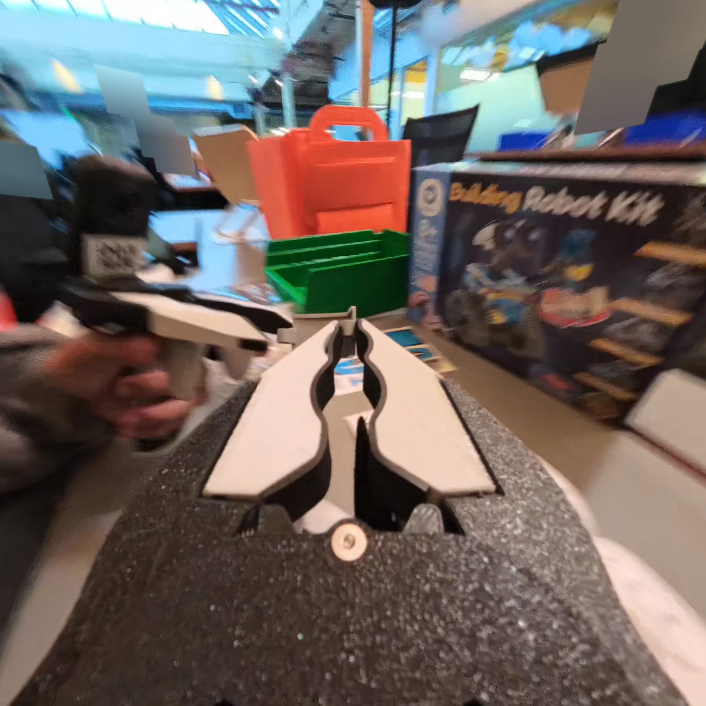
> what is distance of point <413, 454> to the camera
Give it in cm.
About 7.1 centimeters.
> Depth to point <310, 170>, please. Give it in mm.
About 564 millimeters.
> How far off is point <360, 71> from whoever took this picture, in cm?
About 425.4 centimeters.
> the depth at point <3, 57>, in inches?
About 151.7 inches.
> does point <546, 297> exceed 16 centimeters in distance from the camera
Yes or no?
Yes.
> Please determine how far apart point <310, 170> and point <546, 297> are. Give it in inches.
About 18.8 inches.
